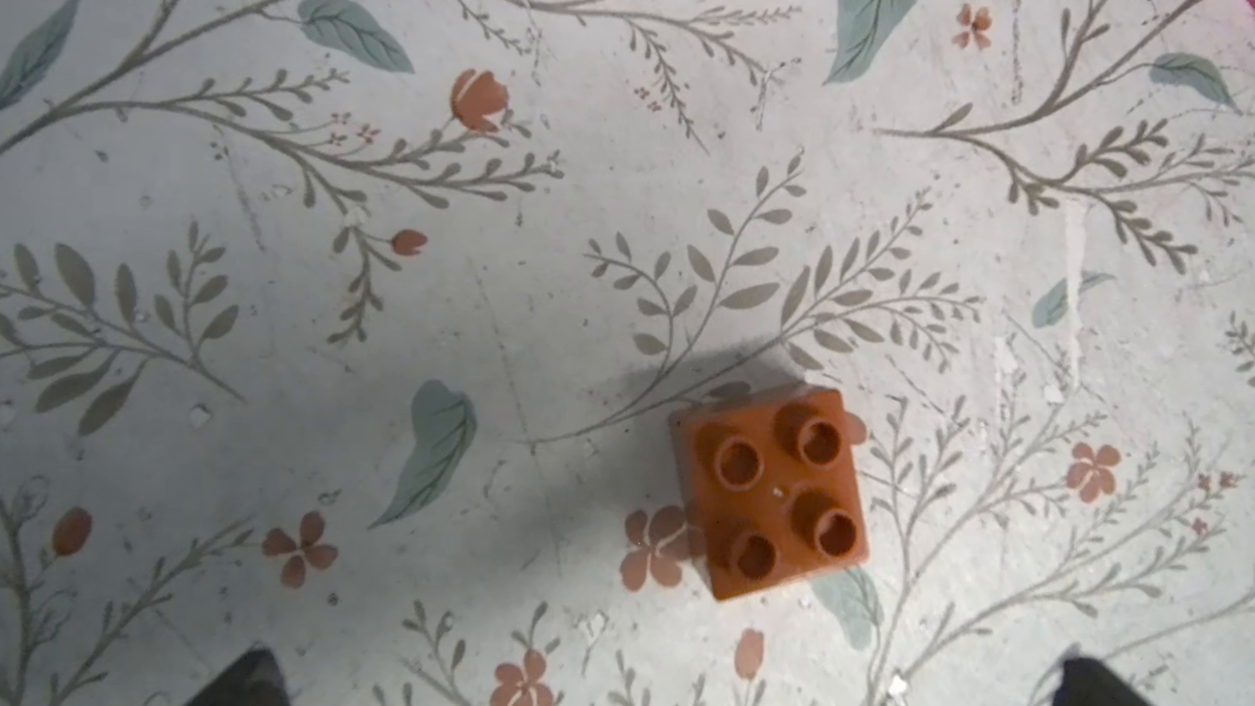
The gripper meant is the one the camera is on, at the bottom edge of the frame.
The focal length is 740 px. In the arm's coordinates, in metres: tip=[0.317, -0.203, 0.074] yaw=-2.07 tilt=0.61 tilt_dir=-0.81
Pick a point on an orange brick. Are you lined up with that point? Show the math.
Orange brick: at (772, 492)
Where the gripper would land, going straight down: (635, 572)
Gap right in the picture ≈ 0.023 m
Gap up in the picture ≈ 0.017 m
Picture right, in the arm's axes = (cos(yaw), sin(yaw)) = (cos(-2.07), sin(-2.07)) = (-0.479, -0.878)
Picture up, in the arm's axes = (-sin(yaw), cos(yaw)) = (0.878, -0.479)
Move = gap right * picture right + gap up * picture up = 0.023 * (-0.479, -0.878) + 0.017 * (0.878, -0.479) = (0.004, -0.028) m
New position = tip + move = (0.317, -0.203) + (0.004, -0.028) = (0.321, -0.231) m
Distance to move = sqrt(0.004^2 + (-0.028)^2) = 0.028 m
Lined up (within 0.02 m)? 0.028 >= 0.02, so no
